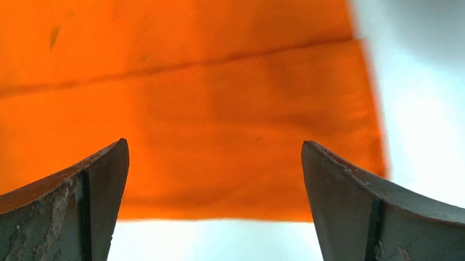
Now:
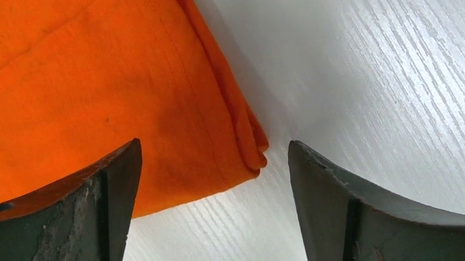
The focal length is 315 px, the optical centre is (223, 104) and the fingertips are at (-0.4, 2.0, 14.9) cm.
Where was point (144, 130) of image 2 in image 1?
[289, 159]
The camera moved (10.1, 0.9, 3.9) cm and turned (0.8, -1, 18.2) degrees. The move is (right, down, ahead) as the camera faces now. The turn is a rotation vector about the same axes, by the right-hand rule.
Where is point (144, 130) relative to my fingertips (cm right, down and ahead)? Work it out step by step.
Match in image 1: (289, 159)
Lens distortion: small
Corrected for the turn = (289, 159) rotated by (-0.8, 1, -18.2) degrees = (309, 139)
Parallax in x = 309 - 144 = 165 px
Pixels from centre = 309 - 223 = 86 px
Depth = (focal length * move right - pixels from centre * move ahead) / parallax = (315 * 10.1 - 86 * 3.9) / 165 = (3181.5 - 335.4) / 165 = 2846.1 / 165 = 17.2 cm
Right of the camera = (x - centre x) * depth / focal length = (144 - 223) * 17.2 / 315 = -4.3 cm
Down from the camera = (y - centre y) * depth / focal length = (130 - 104) * 17.2 / 315 = 1.4 cm
Offset = (right, down, depth) - fingertips = (-4.3, 1.4, 17.2) - (-0.4, 2.0, 14.9) = (-3.9, -0.6, 2.3) cm
Is that point where the fingertips would close? no
